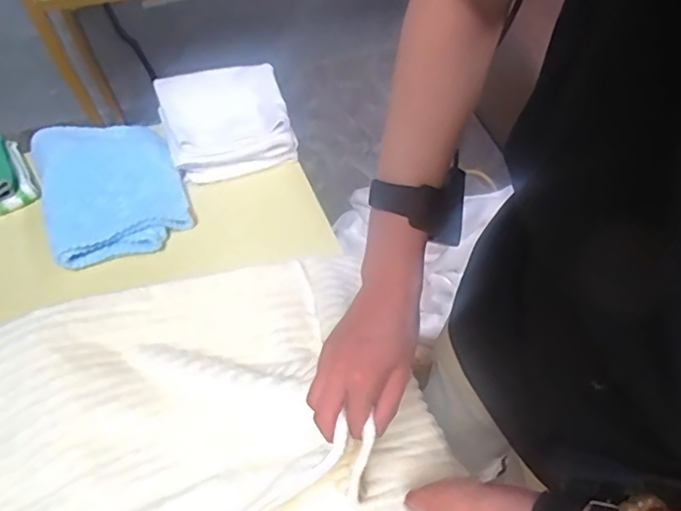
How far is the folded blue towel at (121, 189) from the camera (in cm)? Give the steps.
Endpoints: (42, 211), (183, 182)
Actual size ≈ 19.8 cm
Apparent size = √((183 − 42)² + (211 − 182)²) = 144 px
Focal length ≈ 550 px
Depth = focal length × actual size ÷ apparent size = 550 × 19.8 ÷ 144 = 75.6 cm
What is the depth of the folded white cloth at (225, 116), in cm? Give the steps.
Endpoints: (163, 135), (286, 107)
Actual size ≈ 18.7 cm
Apparent size = √((286 − 163)² + (135 − 107)²) = 126 px
Depth = focal length × actual size ÷ apparent size = 550 × 18.7 ÷ 126 = 81.6 cm
